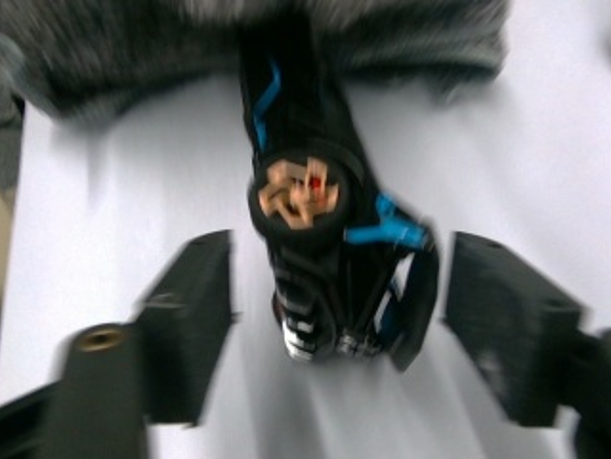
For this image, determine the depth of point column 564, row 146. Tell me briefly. 178 mm.
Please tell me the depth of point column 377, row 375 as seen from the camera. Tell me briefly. 128 mm.
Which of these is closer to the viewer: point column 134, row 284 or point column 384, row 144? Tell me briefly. Point column 134, row 284 is nearer.
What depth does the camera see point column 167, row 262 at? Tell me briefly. That's 151 mm.
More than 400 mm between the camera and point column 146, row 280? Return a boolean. False
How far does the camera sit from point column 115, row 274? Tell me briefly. I'd say 148 mm.
